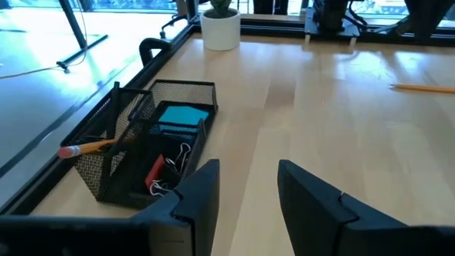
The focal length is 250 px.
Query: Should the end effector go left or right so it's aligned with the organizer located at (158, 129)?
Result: Left
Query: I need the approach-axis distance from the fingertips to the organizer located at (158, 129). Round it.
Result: About 22 cm
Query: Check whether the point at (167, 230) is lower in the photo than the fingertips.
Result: Yes
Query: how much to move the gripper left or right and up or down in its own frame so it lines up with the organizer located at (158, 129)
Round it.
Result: Left by 10 cm, then down by 6 cm
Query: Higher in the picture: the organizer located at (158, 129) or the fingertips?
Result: The organizer located at (158, 129)
